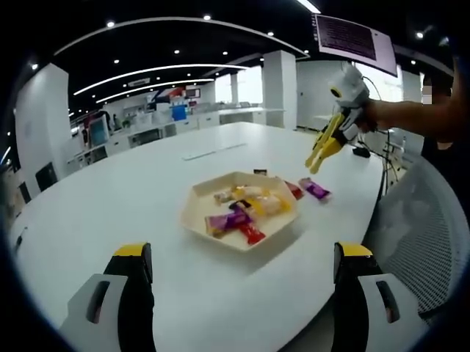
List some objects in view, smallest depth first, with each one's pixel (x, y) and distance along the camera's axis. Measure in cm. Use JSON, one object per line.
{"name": "red candy wrapper", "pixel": [254, 235], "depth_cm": 22.1}
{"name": "purple candy wrapper", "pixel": [215, 224], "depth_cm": 23.4}
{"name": "yellow candy wrapper", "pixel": [271, 204], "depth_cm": 26.6}
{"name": "yellow candy wrapper", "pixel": [239, 193], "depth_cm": 30.9}
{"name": "beige hexagonal tray", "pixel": [200, 203], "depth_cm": 31.2}
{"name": "red candy wrapper", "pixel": [295, 190], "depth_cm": 33.0}
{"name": "purple candy wrapper", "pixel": [307, 184], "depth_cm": 34.8}
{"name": "blue box", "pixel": [178, 112], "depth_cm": 227.9}
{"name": "computer monitor", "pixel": [190, 93], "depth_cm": 477.2}

